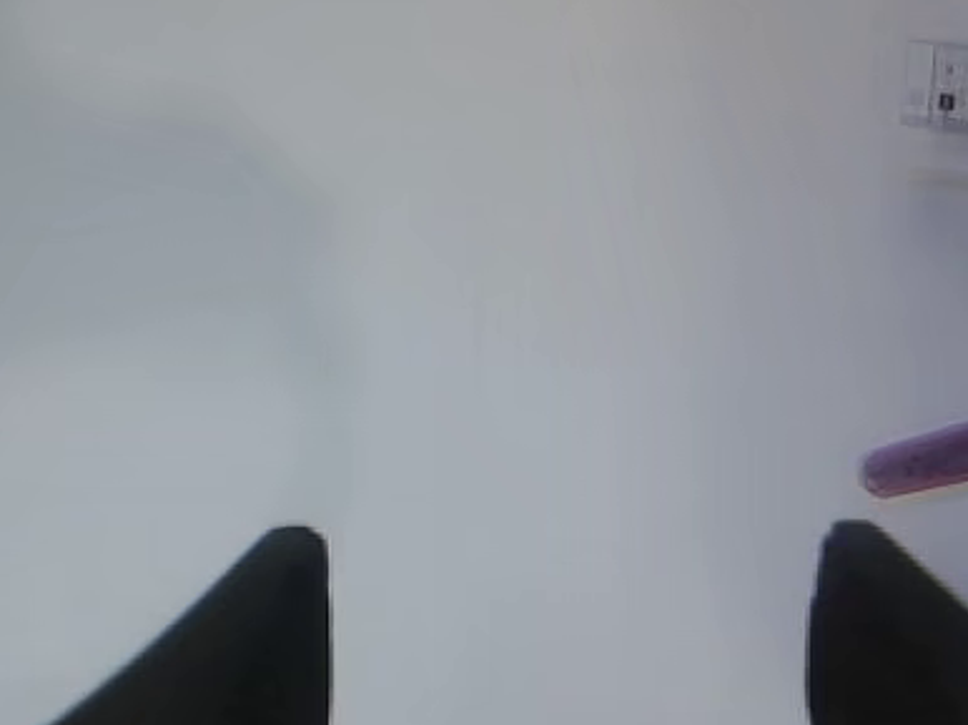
How far does the hand need to go straight ahead to be even with the ruler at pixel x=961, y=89? Round it.
31 centimetres
How far should you strafe to line up with the ruler? Round it.
Right: 13 centimetres
